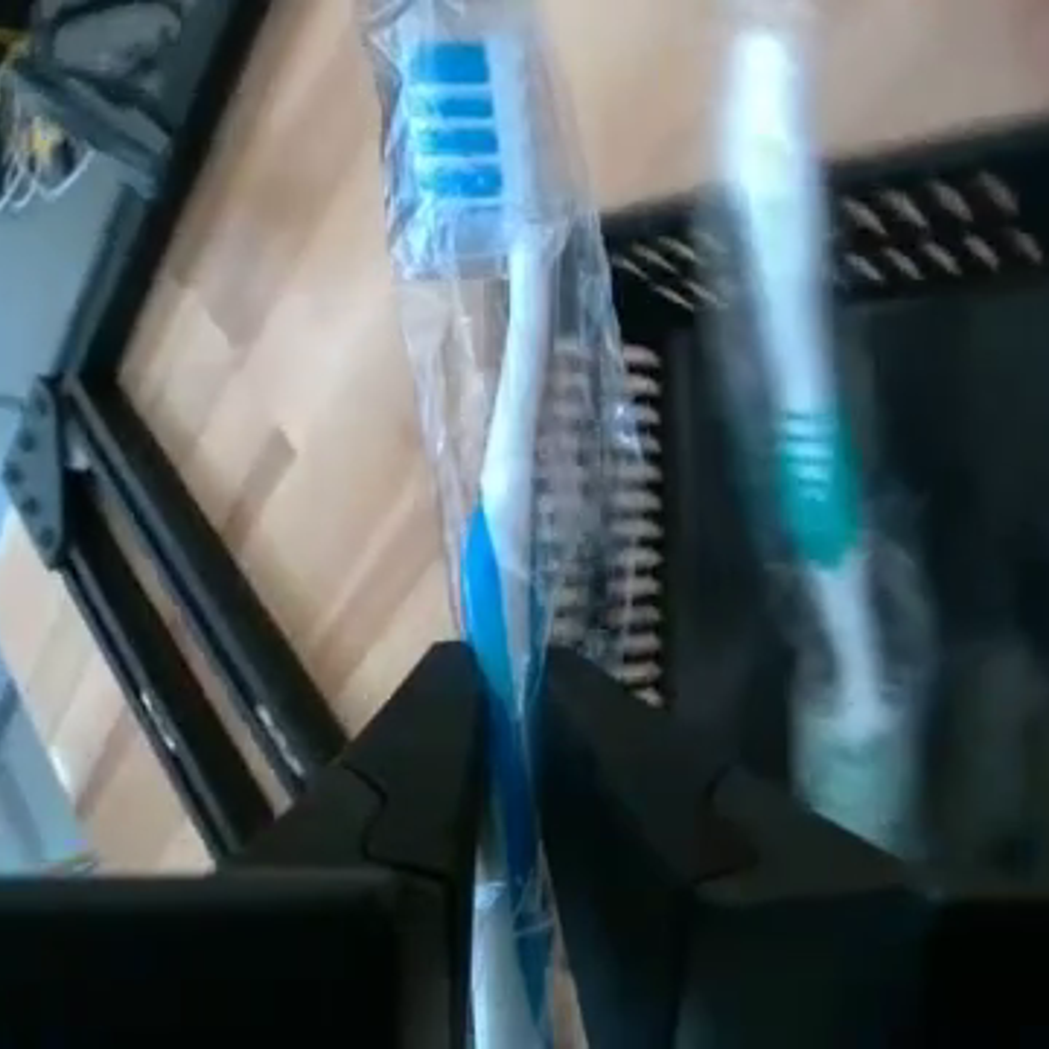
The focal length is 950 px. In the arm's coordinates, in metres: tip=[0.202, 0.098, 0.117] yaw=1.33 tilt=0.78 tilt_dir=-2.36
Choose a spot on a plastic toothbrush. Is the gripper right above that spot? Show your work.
Plastic toothbrush: pixel (496, 464)
Where the gripper would land: (801, 640)
Gap right in the image ≈ -0.001 m
Gap up in the image ≈ 0.026 m
Image right, in the arm's axes = (cos(yaw), sin(yaw)) = (cos(1.33), sin(1.33)) = (0.238, 0.971)
Image up, in the arm's axes = (-sin(yaw), cos(yaw)) = (-0.971, 0.238)
Move = gap right × image right + gap up × image up = -0.001 × (0.238, 0.971) + 0.026 × (-0.971, 0.238) = (-0.025, 0.005) m
New position = tip + move = (0.202, 0.098) + (-0.025, 0.005) = (0.177, 0.103) m
Length of the move = √((-0.025)² + 0.005²) = 0.025 m
Lined up (within 0.02 m)? 0.025 ≥ 0.02, so no
